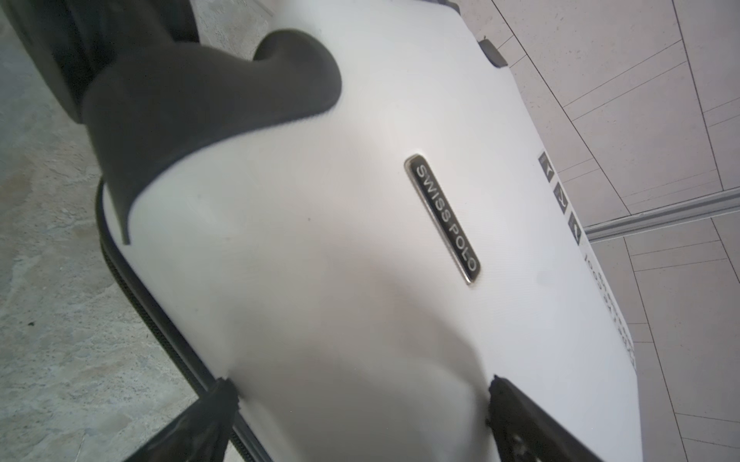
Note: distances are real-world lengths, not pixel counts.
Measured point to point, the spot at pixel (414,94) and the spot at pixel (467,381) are 4.9 inches apart.
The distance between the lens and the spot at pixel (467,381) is 3.6 inches.
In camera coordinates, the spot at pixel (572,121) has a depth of 18.3 inches.
